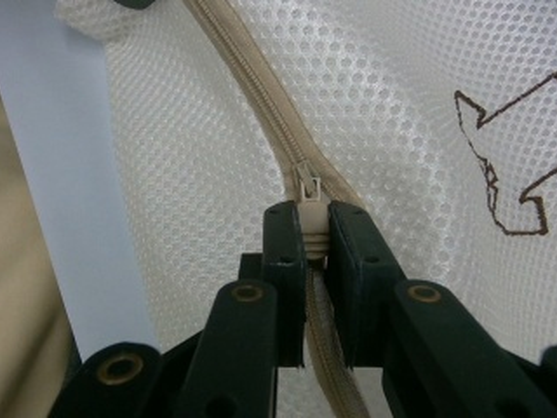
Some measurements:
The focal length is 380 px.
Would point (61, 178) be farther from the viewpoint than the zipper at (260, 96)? yes
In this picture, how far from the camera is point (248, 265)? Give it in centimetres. approximately 8.0 cm
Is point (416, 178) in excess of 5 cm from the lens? yes
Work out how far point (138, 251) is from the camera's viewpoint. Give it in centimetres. approximately 14.7 cm
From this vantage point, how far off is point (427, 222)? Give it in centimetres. approximately 10.2 cm
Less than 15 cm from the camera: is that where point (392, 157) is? yes
